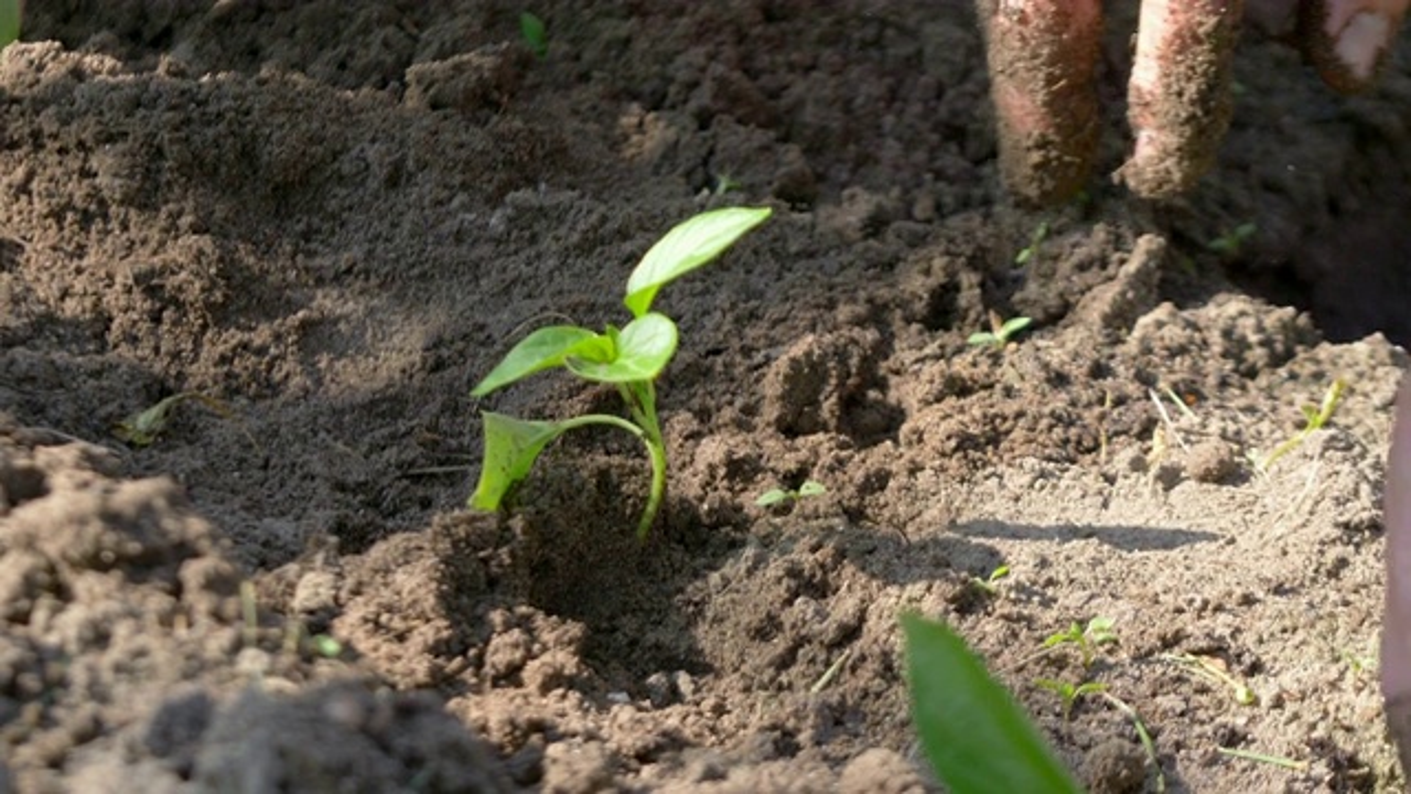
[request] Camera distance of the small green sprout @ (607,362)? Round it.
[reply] 45cm
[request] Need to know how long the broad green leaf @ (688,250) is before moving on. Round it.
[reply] 3cm
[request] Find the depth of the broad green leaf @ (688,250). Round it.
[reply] 45cm
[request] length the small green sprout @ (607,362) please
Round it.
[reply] 7cm
